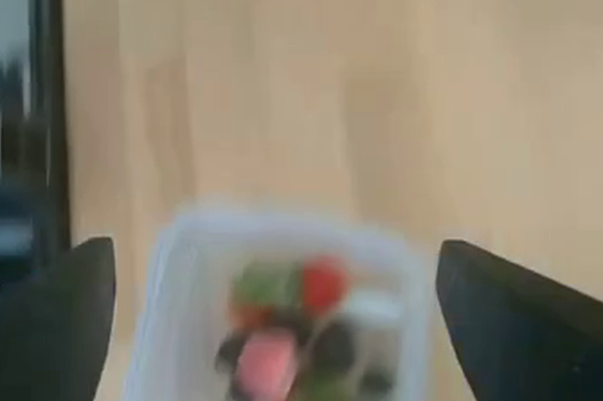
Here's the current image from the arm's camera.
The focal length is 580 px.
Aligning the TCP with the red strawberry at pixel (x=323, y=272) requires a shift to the right.
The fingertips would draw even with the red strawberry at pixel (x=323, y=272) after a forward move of 0.180 meters.
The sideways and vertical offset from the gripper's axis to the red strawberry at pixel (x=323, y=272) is 0.038 meters to the right and 0.104 meters down.
